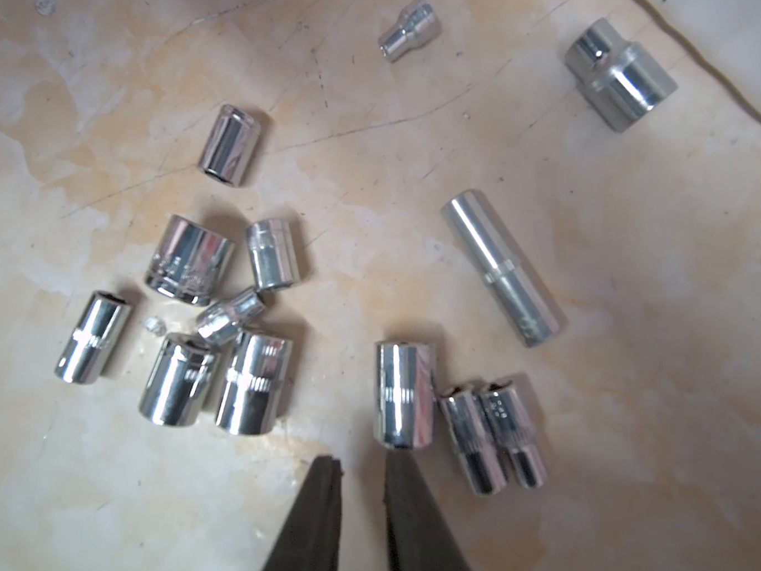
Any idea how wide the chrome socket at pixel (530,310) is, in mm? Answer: 13 mm
